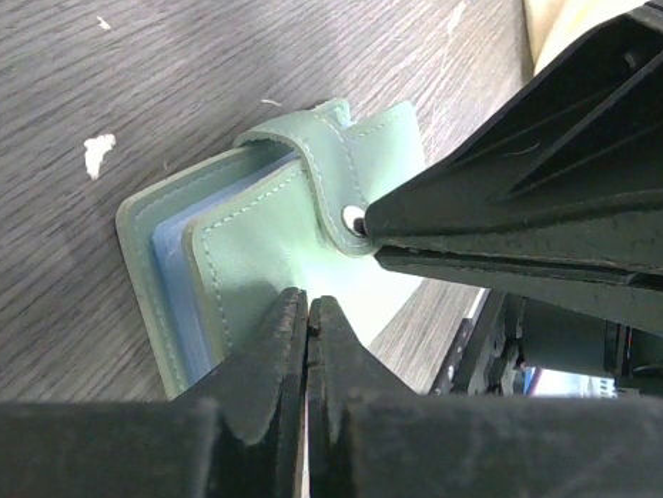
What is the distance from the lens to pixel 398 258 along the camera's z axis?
0.154 metres

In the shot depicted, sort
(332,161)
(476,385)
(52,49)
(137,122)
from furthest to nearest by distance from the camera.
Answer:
(476,385), (332,161), (137,122), (52,49)

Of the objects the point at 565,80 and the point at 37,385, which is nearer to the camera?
the point at 37,385

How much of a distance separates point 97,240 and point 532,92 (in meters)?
0.106

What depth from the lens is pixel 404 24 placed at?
257mm

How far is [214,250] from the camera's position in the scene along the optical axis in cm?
12.8

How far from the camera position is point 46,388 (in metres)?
0.122

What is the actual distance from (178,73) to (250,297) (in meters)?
0.057

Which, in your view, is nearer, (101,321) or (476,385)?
(101,321)

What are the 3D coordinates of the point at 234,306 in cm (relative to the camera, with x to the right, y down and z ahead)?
(-2.1, 1.2, 13.3)

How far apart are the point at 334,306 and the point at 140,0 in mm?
80

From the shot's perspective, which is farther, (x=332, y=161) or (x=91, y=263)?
(x=332, y=161)

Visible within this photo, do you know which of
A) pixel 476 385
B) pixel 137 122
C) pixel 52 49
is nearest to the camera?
pixel 52 49

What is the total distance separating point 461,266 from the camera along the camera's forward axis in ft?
0.473

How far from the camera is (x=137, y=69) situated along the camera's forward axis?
0.445 ft

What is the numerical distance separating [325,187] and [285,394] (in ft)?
0.254

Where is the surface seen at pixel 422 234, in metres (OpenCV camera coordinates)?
(0.021, -0.003, 0.144)

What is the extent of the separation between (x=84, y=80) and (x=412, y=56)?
0.174 metres

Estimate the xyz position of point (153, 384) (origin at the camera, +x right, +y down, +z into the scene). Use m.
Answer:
(-0.043, 0.032, 0.147)

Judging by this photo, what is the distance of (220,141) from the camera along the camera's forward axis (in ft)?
0.530

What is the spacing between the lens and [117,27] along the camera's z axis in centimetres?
13.0

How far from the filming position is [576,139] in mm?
131

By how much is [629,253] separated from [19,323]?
4.52 inches
